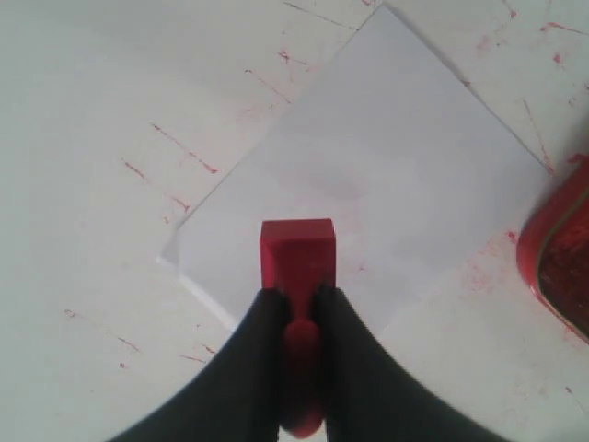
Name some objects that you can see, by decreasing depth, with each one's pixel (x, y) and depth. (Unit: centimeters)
- white paper sheet: [412, 174], 21.1 cm
- red container: [553, 246], 19.5 cm

